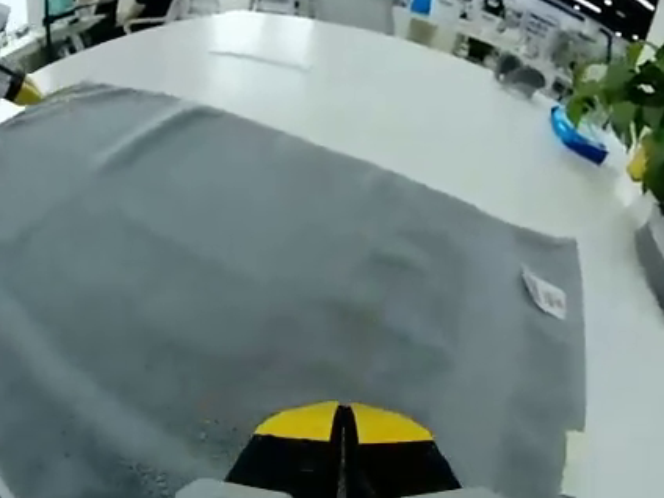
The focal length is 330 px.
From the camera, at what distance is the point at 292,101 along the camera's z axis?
0.353 metres

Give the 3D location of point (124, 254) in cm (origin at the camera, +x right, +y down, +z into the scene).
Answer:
(-12.5, 0.3, 17.3)

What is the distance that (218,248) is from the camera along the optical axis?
0.618 feet

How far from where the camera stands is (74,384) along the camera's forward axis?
0.114 meters

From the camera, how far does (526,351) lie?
0.548 feet

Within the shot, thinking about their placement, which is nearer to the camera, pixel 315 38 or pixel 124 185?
pixel 124 185

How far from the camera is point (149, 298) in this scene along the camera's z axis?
0.514 feet

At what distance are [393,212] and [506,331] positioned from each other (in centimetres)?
11.4

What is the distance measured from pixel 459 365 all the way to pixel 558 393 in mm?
70

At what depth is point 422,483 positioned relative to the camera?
0.062 metres

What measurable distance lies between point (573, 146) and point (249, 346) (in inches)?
23.27

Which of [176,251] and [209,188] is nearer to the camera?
[176,251]

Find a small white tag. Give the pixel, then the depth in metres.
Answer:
(545, 295), 0.202 metres

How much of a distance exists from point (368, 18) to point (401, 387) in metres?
1.731

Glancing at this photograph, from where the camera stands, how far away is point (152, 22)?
1.518 m

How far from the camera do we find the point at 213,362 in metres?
0.141

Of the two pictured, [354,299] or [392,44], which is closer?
[354,299]

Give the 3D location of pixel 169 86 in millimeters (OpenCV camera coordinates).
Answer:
(-212, -210, 358)
